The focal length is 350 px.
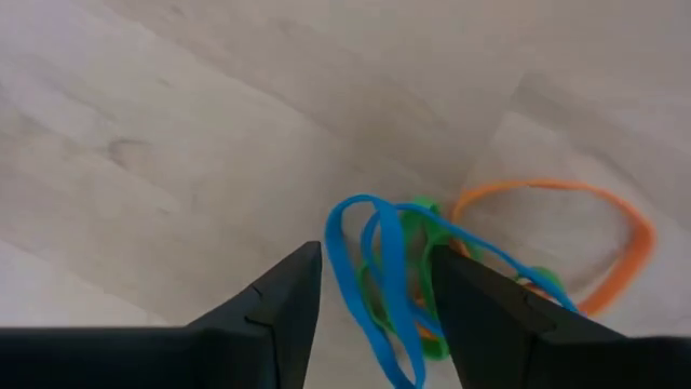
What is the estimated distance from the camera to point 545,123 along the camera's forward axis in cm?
11.5

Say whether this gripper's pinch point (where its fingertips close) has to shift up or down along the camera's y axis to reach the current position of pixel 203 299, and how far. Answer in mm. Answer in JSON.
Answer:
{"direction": "down", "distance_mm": 21}

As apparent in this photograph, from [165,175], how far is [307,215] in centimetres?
5.2

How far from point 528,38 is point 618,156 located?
50 millimetres

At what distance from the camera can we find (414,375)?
0.437 feet

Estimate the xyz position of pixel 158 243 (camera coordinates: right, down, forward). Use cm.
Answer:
(-6.9, 1.8, 12.8)

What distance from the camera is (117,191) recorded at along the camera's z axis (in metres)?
0.12

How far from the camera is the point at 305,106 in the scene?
4.61 inches

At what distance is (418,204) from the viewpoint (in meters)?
0.12

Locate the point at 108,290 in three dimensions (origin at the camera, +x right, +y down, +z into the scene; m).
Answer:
(-0.091, 0.036, 0.132)

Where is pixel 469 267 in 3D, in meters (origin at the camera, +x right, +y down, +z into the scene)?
(0.031, 0.018, 0.087)

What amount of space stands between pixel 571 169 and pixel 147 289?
6.23 inches

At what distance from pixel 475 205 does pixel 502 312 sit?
0.06 m

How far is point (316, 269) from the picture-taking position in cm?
9.1

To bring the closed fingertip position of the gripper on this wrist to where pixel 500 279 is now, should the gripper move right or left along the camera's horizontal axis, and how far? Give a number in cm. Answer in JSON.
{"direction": "right", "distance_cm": 2.5}

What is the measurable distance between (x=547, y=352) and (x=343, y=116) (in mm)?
87

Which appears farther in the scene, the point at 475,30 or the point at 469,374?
the point at 475,30

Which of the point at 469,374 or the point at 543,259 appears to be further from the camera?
the point at 543,259

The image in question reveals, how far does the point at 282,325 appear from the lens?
0.203 feet

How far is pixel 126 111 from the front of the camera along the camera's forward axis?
120 millimetres

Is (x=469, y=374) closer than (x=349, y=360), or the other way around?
(x=469, y=374)

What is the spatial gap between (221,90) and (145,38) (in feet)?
0.10

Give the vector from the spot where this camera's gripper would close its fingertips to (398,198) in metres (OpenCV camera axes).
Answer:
(0.008, -0.018, 0.012)

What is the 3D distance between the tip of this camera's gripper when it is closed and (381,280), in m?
0.02

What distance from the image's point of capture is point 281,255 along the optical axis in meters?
0.13
